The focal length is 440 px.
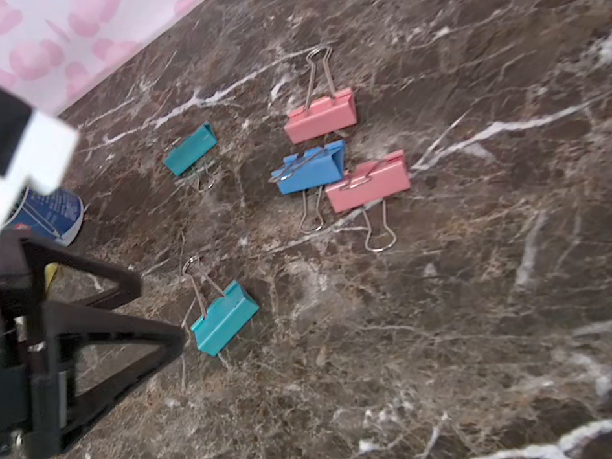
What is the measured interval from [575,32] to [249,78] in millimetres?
236

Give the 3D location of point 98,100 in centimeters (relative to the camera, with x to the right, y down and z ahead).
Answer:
(-26.0, -15.2, 51.3)

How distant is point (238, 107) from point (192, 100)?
0.063m

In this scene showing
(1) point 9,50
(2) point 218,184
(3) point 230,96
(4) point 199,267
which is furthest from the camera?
(1) point 9,50

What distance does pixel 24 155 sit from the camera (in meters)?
0.165

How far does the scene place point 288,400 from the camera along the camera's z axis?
28.8 centimetres

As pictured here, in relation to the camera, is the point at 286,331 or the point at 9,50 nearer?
the point at 286,331

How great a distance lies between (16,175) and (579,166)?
29.1cm

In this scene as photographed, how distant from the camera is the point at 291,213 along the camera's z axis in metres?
0.342

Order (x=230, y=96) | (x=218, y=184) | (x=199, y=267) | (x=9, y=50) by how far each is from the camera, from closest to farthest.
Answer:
(x=199, y=267), (x=218, y=184), (x=230, y=96), (x=9, y=50)

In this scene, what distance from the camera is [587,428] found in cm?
23.4

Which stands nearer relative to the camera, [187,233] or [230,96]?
[187,233]

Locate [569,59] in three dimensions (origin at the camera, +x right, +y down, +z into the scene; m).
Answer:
(0.150, -0.092, 0.306)

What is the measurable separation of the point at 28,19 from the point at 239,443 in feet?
1.673

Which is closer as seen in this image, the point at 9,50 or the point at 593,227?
the point at 593,227

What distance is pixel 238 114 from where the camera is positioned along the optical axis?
0.403m

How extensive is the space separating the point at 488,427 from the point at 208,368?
18.3 centimetres

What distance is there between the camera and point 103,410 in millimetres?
194

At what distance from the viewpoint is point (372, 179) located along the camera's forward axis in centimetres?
30.4

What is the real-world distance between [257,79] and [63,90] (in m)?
0.337

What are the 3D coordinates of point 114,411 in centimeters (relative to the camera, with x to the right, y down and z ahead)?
(-16.4, 14.5, 33.8)

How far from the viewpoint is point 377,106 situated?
0.347 metres

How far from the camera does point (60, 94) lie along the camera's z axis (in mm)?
570
